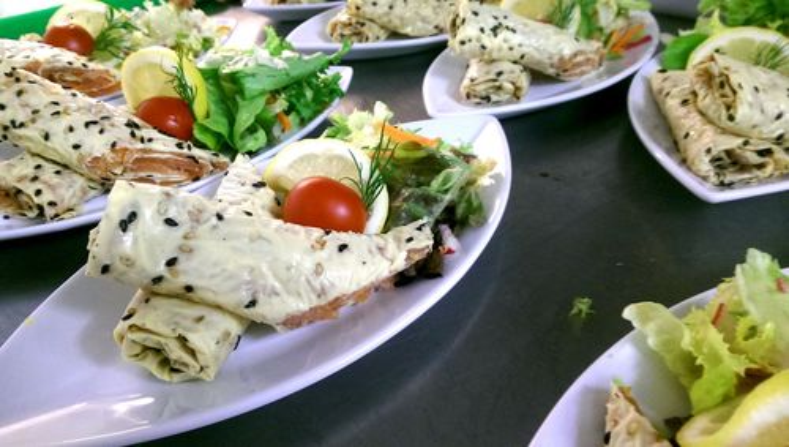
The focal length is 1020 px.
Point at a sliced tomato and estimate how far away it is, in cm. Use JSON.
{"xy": [325, 206], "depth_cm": 38.6}
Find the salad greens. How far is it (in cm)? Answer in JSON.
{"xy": [420, 177], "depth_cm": 42.2}
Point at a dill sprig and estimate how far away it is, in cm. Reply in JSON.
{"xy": [376, 169], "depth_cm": 41.1}
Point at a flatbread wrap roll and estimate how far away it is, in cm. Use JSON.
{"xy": [242, 255], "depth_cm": 35.1}
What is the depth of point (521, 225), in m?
0.432
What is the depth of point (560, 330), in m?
0.373
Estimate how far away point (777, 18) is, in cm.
52.1
